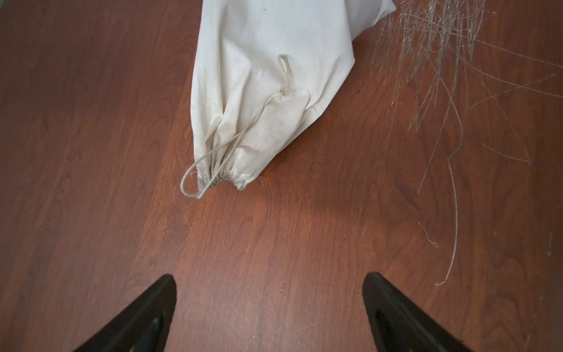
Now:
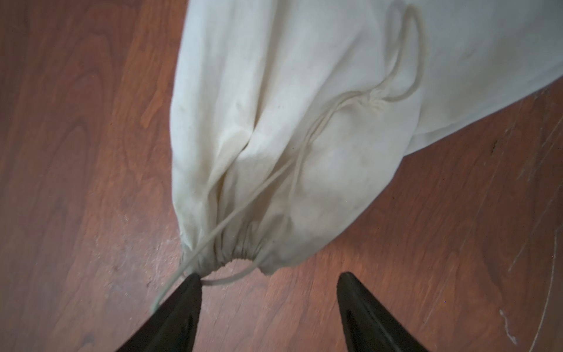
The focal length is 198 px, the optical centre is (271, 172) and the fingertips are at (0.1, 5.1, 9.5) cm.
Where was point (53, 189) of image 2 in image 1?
[141, 177]
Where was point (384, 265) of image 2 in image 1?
[326, 198]
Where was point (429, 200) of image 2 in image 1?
[349, 152]
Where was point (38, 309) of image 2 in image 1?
[129, 245]
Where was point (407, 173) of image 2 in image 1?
[332, 138]
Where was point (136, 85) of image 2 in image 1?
[181, 119]
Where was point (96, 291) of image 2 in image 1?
[158, 231]
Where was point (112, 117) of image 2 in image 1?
[170, 137]
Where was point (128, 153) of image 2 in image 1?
[177, 153]
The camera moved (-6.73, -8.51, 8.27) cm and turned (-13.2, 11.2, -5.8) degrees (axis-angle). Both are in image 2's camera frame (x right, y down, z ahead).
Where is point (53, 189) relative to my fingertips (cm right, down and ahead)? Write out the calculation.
In image 1: (141, 177)
Lens distortion: small
With the camera's turn undone = (141, 177) rotated by (13.2, -11.2, 5.8) degrees = (73, 109)
Shift in y = 109 − 189 = -80 px
Pixels from centre = 109 − 172 = -63 px
Depth = (focal length × move down − pixels from centre × move ahead) ÷ shift = (198 × (-8.51) − (-63) × 8.27) ÷ (-80) = (-1684.98 − (-521.01)) ÷ (-80) = -1163.97 ÷ (-80) = 14.5 cm
Right of the camera = (x − centre x) × depth ÷ focal length = (53 − 271) × 14.5 ÷ 198 = -16.0 cm
Down from the camera = (y − centre y) × depth ÷ focal length = (189 − 172) × 14.5 ÷ 198 = 1.2 cm
Offset = (right, down, depth) − fingertips = (-16.0, 1.2, 14.5) − (0.1, 5.1, 9.5) = (-16.1, -3.9, 5.0) cm
Between the fingers? no
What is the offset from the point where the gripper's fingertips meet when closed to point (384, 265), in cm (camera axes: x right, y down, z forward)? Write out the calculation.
In image 1: (326, 198)
Lens distortion: small
With the camera's turn undone = (326, 198) rotated by (13.2, -11.2, 5.8) degrees = (285, 155)
Shift in y = 155 − 265 = -110 px
Pixels from centre = 155 − 172 = -17 px
Depth = (focal length × move down − pixels from centre × move ahead) ÷ shift = (198 × (-8.51) − (-17) × 8.27) ÷ (-110) = (-1684.98 − (-140.59)) ÷ (-110) = -1544.39 ÷ (-110) = 14.0 cm
Right of the camera ≈ 8.0 cm
Down from the camera ≈ 6.1 cm
Offset = (right, down, depth) − fingertips = (8.0, 6.1, 14.0) − (0.1, 5.1, 9.5) = (7.9, 1.0, 4.5) cm
Between the fingers? no
